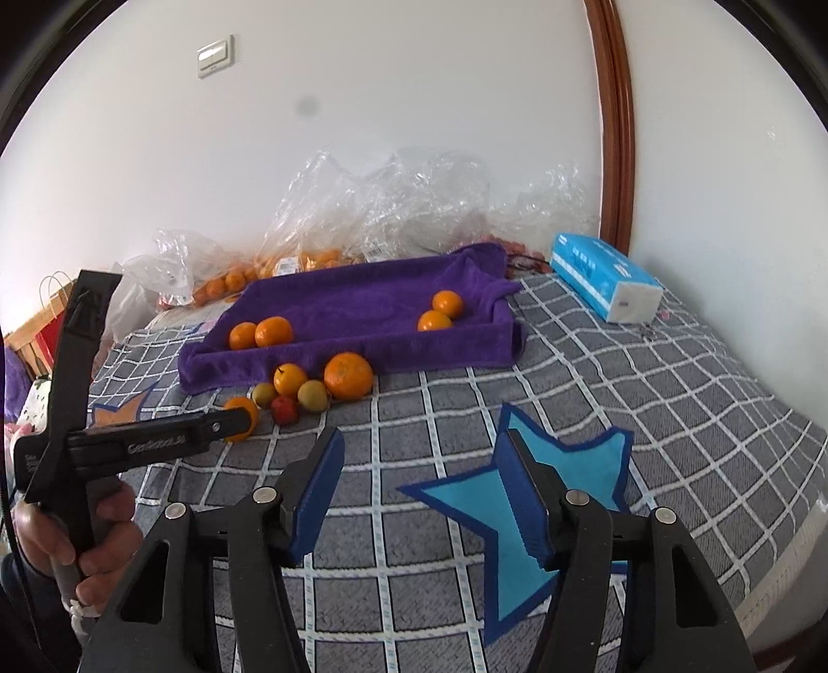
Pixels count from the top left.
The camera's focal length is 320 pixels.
In image pixels, stepping by dx = x of the blue tissue pack minus x of the oval orange fruit near (349,375) moves you which way, right or left?
Options: right | left
Answer: right
From the camera's view, can you rule out the yellow fruit near (311,396) being to the right of the blue tissue pack?
Options: no | yes
Answer: yes
If a loop walks image rows from top to bottom, which of the blue tissue pack or the yellow fruit near (311,396) does it hit last?
Options: the blue tissue pack | the yellow fruit
Answer: the yellow fruit
